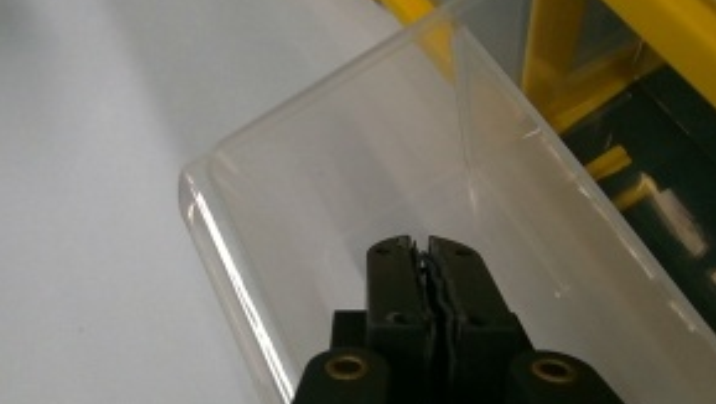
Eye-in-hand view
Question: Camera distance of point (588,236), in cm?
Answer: 19.6 centimetres or so.

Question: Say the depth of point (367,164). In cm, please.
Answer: Point (367,164) sits about 23.7 centimetres away.

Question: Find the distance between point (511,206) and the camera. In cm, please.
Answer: Approximately 21.2 centimetres.

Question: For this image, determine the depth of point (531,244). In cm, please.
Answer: I'd estimate 20.5 centimetres.

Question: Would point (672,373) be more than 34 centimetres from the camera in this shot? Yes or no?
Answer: no

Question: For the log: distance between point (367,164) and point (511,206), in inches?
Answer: 2.5 inches or so.

